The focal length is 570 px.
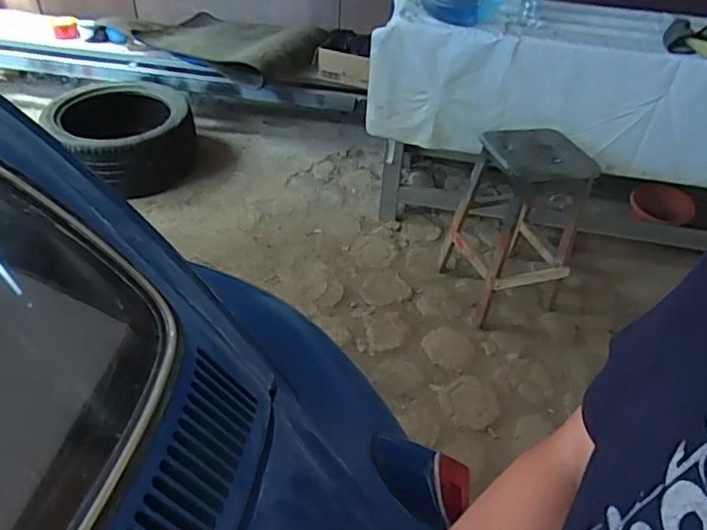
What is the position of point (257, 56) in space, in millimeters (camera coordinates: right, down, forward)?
(-405, -876, 2374)

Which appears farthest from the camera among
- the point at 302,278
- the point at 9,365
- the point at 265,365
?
the point at 302,278

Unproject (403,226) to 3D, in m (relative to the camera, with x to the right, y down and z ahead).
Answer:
(0.197, -0.153, 2.235)

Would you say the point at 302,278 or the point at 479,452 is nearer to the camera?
the point at 479,452

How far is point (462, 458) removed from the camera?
1556mm

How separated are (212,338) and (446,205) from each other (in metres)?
1.630

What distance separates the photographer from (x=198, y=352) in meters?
0.598

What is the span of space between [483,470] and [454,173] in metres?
1.285

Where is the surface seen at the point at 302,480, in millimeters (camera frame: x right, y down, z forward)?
(-56, 236, 618)

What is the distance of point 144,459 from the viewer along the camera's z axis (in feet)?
1.537

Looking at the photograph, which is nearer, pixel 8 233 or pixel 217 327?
pixel 8 233

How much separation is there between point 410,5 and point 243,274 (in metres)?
1.056

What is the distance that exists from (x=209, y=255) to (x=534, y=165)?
117.6 cm

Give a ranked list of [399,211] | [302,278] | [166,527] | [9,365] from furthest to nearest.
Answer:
1. [399,211]
2. [302,278]
3. [9,365]
4. [166,527]

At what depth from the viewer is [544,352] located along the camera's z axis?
5.901ft

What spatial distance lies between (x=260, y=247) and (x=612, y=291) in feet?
4.222

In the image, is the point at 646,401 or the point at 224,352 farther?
the point at 224,352

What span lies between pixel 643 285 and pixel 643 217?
253 millimetres

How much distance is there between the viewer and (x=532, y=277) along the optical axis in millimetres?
1760

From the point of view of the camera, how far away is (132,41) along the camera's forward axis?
248.6cm

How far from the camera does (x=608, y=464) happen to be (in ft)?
1.109

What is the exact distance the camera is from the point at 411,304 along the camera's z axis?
1941mm

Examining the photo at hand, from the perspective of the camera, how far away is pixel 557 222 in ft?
7.021
